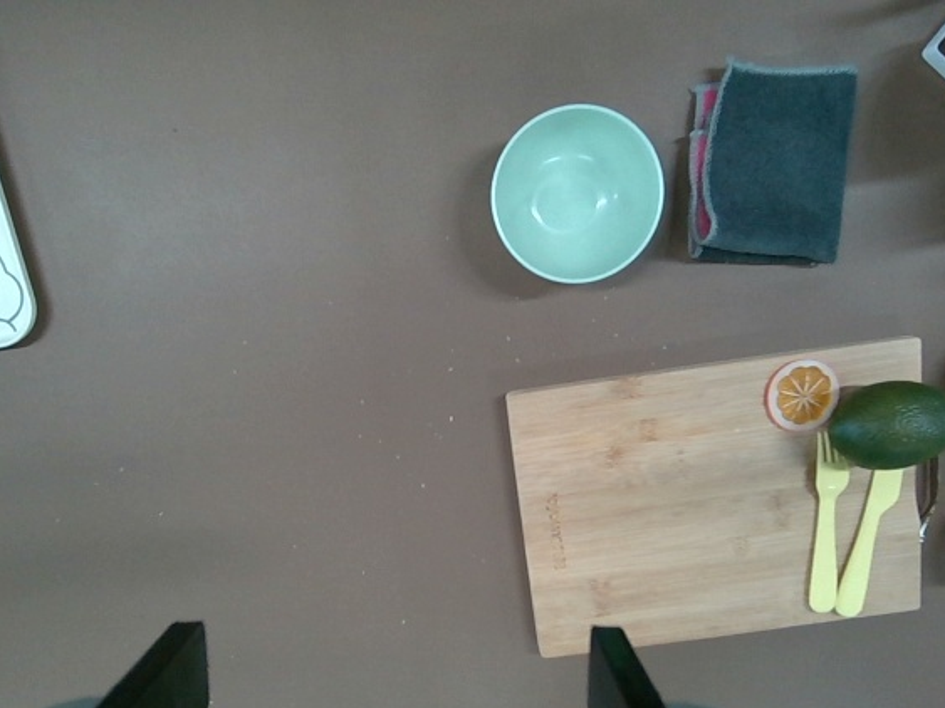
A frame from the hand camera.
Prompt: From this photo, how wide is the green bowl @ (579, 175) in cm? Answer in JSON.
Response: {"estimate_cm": 11.8}

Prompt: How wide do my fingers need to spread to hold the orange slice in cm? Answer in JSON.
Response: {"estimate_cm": 5.7}

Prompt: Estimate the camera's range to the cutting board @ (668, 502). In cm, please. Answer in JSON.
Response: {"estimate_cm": 53.6}

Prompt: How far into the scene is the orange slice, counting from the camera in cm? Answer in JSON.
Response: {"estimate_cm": 51.0}

